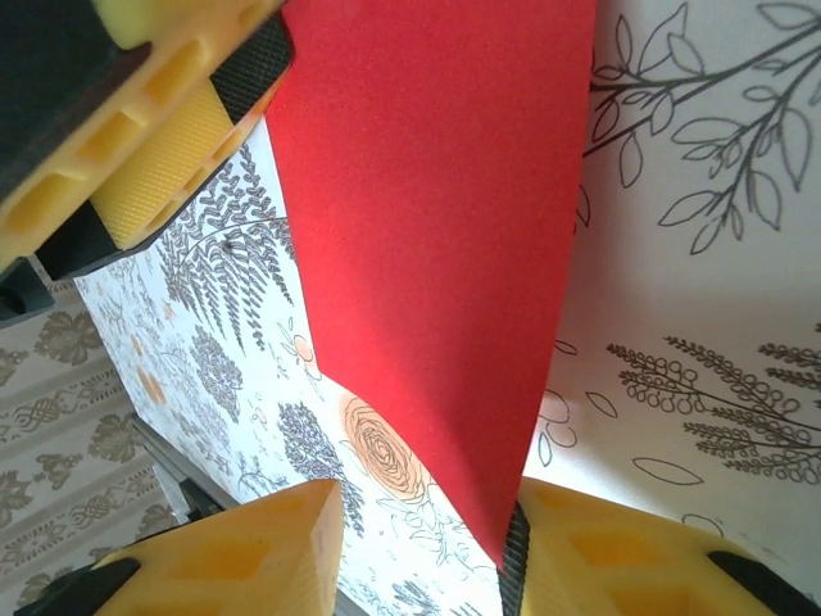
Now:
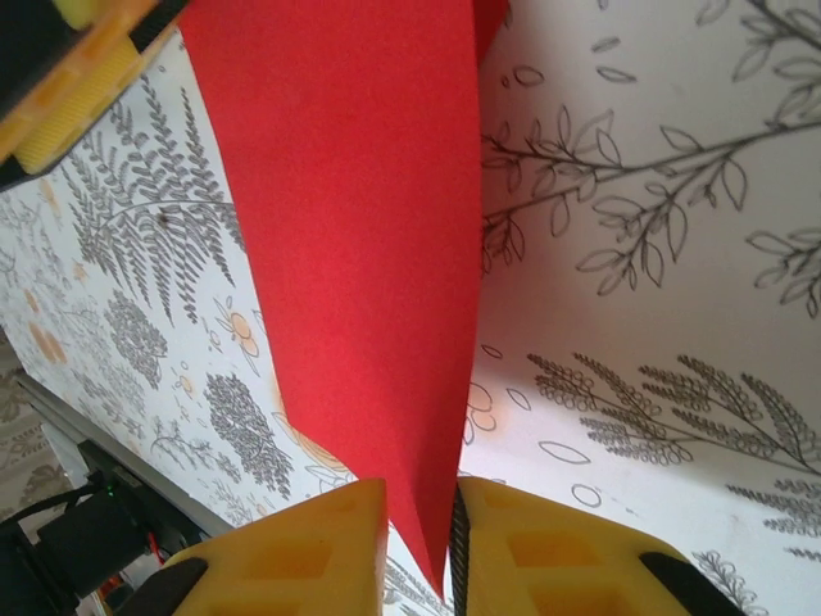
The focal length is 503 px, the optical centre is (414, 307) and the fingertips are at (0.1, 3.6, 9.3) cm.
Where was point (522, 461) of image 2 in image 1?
[614, 484]
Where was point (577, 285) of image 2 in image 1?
[662, 246]
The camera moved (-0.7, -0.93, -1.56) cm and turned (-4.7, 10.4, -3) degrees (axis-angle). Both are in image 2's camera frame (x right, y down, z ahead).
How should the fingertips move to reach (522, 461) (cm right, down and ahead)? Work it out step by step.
Match in image 1: (614, 484)
Lens distortion: small
With the camera's turn undone = (614, 484) rotated by (4.7, -10.4, 3) degrees = (503, 438)
Disparity in y = 438 − 461 = -23 px
Pixels from centre = 438 − 307 = 131 px
Depth = (focal length × move down − pixels from centre × move ahead) ÷ disparity = (503 × (-0.93) − 131 × (-1.56)) ÷ (-23) = (-467.79 − (-204.36)) ÷ (-23) = -263.43 ÷ (-23) = 11.5 cm
Right of the camera = (x − centre x) × depth ÷ focal length = (522 − 414) × 11.5 ÷ 503 = 2.5 cm
Down from the camera = (y − centre y) × depth ÷ focal length = (461 − 307) × 11.5 ÷ 503 = 3.5 cm
Offset = (right, down, depth) − fingertips = (2.5, 3.5, 11.5) − (0.1, 3.6, 9.3) = (2.4, -0.1, 2.2) cm
Between the fingers? no
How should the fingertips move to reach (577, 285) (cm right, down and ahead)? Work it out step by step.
Match in image 1: (662, 246)
Lens distortion: small
With the camera's turn undone = (662, 246) rotated by (4.7, -10.4, 3) degrees = (563, 219)
Disparity in y = 219 − 285 = -66 px
Pixels from centre = 219 − 307 = -88 px
Depth = (focal length × move down − pixels from centre × move ahead) ÷ disparity = (503 × (-0.93) − (-88) × (-1.56)) ÷ (-66) = (-467.79 − 137.28) ÷ (-66) = -605.07 ÷ (-66) = 9.2 cm
Right of the camera = (x − centre x) × depth ÷ focal length = (577 − 414) × 9.2 ÷ 503 = 3.0 cm
Down from the camera = (y − centre y) × depth ÷ focal length = (285 − 307) × 9.2 ÷ 503 = -0.4 cm
Offset = (right, down, depth) − fingertips = (3.0, -0.4, 9.2) − (0.1, 3.6, 9.3) = (2.9, -4.0, -0.1) cm
Between the fingers? no
